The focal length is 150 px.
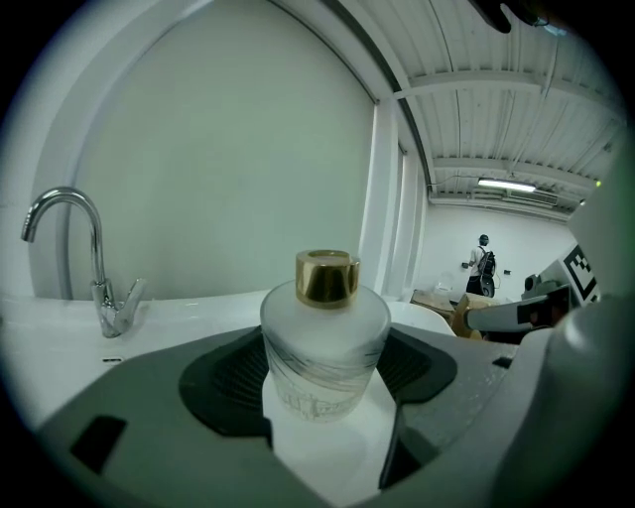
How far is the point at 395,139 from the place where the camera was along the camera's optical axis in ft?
3.74

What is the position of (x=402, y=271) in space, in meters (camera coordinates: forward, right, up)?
(1.939, 1.172, -0.249)

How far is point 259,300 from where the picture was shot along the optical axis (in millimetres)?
431

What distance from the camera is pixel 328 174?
815 mm

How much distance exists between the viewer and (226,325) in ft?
1.03

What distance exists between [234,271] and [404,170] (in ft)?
8.24

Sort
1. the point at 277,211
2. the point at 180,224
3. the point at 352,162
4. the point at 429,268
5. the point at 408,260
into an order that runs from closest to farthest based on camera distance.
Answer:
the point at 180,224 < the point at 277,211 < the point at 352,162 < the point at 408,260 < the point at 429,268

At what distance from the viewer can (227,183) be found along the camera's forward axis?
448mm

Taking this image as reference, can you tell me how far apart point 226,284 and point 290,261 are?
1.002ft

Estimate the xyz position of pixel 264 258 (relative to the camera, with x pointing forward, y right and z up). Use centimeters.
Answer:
(60.9, -22.9, -2.0)

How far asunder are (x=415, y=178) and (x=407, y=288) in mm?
1827

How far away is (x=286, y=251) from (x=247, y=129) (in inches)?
21.32

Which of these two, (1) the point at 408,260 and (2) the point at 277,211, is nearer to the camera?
(2) the point at 277,211

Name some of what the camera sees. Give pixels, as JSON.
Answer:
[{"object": "chrome tap", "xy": [97, 254]}, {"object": "frosted glass bottle", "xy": [324, 347]}]

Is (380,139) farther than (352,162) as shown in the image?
Yes

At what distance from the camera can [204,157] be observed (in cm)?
37.0

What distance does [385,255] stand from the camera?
1222mm

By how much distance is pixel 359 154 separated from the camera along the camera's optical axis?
1037 millimetres
